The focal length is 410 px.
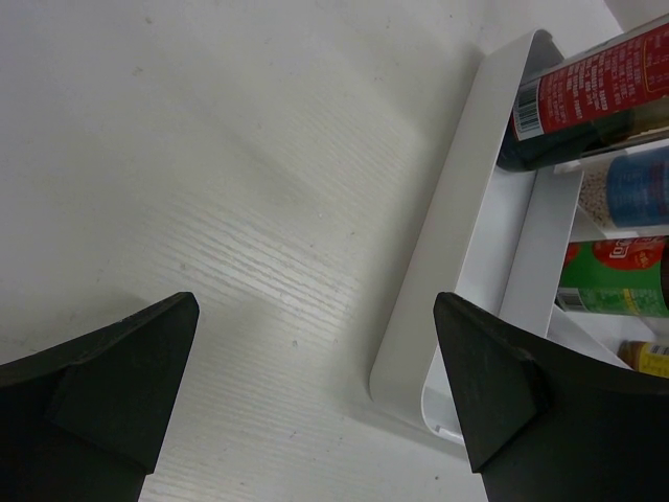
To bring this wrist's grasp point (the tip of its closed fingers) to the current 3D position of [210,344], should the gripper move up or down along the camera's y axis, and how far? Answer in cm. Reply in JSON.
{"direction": "down", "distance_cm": 2.3}

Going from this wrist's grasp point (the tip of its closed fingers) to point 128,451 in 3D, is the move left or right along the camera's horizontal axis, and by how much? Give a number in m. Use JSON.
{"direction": "left", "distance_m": 0.045}

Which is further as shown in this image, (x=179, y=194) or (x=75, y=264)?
(x=179, y=194)

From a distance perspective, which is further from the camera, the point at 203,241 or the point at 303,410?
the point at 303,410

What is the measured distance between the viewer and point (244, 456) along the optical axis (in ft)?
0.62

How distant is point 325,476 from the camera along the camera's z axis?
21.2 centimetres

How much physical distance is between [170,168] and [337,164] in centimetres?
8.9

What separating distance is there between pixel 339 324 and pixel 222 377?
6.8 centimetres

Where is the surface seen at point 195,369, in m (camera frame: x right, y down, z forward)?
(-0.058, 0.050, 0.181)

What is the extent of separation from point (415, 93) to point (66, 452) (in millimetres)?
257

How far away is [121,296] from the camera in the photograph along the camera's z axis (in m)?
0.17

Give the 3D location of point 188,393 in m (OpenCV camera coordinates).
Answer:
(-0.061, 0.060, 0.178)

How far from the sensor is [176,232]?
7.07 inches

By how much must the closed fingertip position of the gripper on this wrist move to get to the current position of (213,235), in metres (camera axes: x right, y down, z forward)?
(-0.047, -0.026, 0.039)

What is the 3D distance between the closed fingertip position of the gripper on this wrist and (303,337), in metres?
0.07

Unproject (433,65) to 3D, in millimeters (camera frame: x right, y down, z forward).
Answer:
(72, -129, 273)

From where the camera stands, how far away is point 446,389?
26.0 centimetres

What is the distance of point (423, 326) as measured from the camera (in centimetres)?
21.3

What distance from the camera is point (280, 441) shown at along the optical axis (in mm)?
200

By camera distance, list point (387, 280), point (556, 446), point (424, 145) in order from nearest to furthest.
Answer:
point (556, 446) < point (387, 280) < point (424, 145)

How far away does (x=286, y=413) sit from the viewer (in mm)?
202

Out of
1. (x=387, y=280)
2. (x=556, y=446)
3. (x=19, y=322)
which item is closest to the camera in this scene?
(x=556, y=446)

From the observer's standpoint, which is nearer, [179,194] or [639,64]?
[179,194]

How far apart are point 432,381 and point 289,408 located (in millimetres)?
98

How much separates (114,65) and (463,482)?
30.7 cm

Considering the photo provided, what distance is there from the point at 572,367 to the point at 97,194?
0.561ft

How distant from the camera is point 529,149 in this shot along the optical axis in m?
0.27
